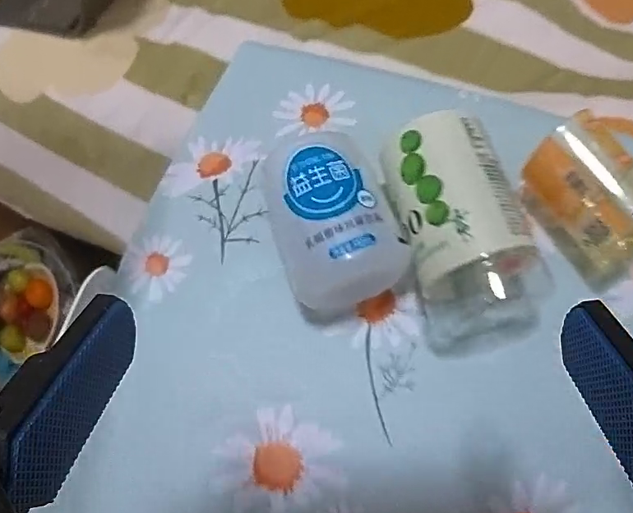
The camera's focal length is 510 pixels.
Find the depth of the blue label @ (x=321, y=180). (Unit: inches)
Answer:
approximately 9.3 in
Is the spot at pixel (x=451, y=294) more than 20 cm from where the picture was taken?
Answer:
yes
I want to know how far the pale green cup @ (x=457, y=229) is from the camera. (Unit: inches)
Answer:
approximately 8.9 in
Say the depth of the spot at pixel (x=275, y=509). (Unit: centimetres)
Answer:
approximately 23.7 cm
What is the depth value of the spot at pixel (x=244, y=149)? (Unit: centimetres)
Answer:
approximately 31.6 cm
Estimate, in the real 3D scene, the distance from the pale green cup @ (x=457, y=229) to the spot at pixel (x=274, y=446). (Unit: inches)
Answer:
approximately 5.6 in
